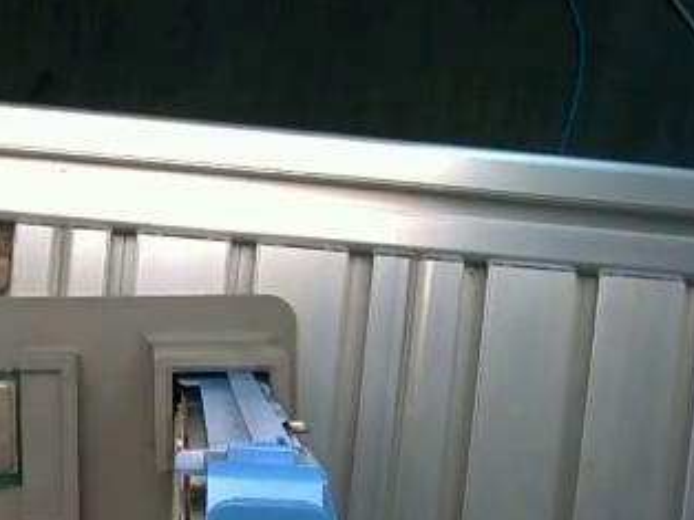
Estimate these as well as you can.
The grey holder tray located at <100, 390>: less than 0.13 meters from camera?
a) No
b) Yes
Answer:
a) No
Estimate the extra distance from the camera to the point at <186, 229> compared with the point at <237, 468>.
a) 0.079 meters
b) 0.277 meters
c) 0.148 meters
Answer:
c) 0.148 meters
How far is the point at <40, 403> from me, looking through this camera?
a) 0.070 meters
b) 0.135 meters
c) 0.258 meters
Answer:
c) 0.258 meters
